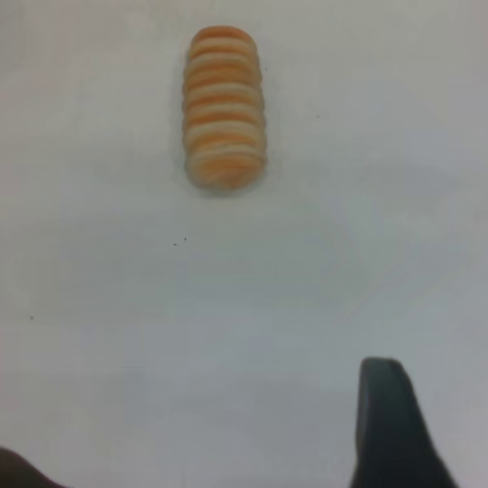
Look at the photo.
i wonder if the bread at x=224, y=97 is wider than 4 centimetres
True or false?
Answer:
true
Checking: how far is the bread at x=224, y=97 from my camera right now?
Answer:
47.3 centimetres
